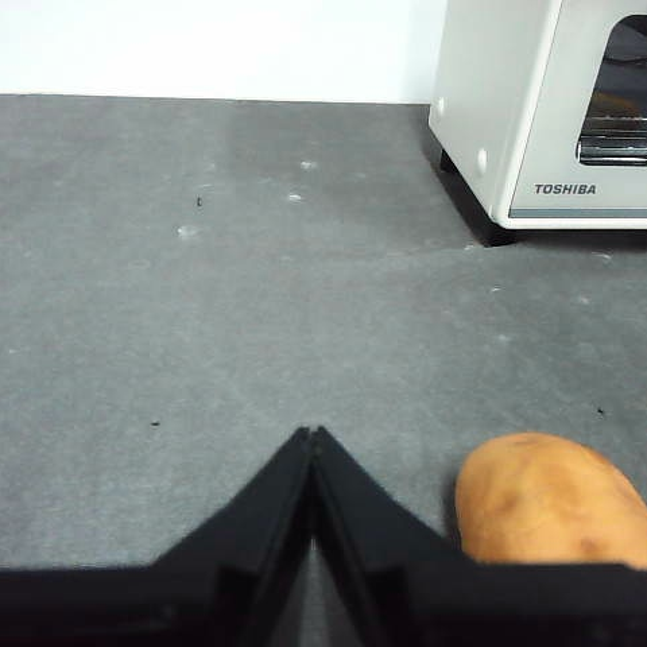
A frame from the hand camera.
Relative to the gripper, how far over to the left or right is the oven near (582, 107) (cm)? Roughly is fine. 16 centimeters to the right
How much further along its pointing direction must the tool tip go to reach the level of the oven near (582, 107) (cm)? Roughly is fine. 29 centimeters
